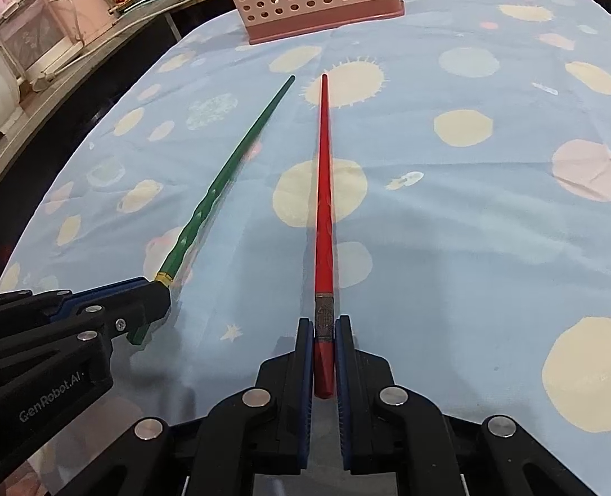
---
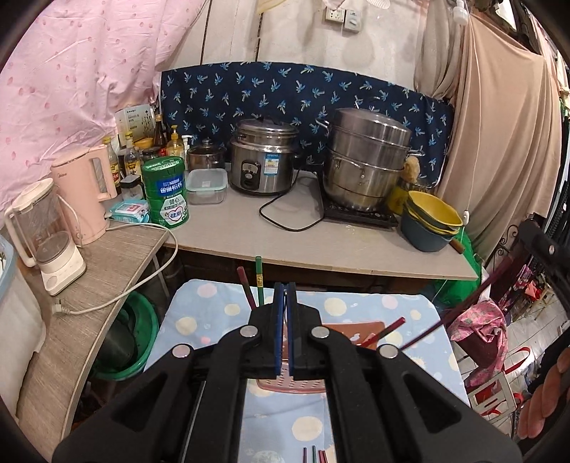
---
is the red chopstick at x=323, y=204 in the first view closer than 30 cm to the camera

Yes

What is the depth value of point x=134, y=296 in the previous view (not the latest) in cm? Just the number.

14.1

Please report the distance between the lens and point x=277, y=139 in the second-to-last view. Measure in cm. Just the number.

22.9

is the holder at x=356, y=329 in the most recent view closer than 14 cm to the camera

No

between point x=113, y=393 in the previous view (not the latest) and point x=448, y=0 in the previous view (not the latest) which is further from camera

point x=448, y=0 in the previous view (not the latest)

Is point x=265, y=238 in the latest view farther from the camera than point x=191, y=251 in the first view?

Yes

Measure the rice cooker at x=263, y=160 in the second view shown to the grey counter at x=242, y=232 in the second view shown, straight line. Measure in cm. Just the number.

25.9

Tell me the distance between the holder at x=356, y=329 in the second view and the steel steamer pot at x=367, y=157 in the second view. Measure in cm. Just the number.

50.4

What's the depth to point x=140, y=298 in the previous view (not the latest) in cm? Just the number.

14.4

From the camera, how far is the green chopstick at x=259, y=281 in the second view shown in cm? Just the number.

25.9

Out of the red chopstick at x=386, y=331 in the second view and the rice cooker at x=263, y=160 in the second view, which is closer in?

red chopstick

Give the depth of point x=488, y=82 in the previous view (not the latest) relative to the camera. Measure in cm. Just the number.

19.6

